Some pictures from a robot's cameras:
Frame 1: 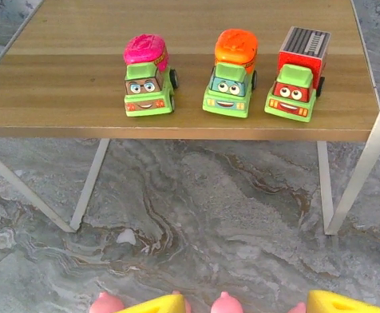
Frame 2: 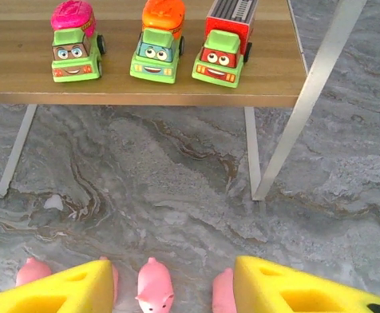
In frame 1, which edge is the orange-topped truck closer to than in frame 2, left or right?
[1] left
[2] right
2
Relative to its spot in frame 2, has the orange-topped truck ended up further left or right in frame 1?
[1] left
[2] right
2
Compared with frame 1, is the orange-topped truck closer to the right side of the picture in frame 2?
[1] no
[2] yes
1
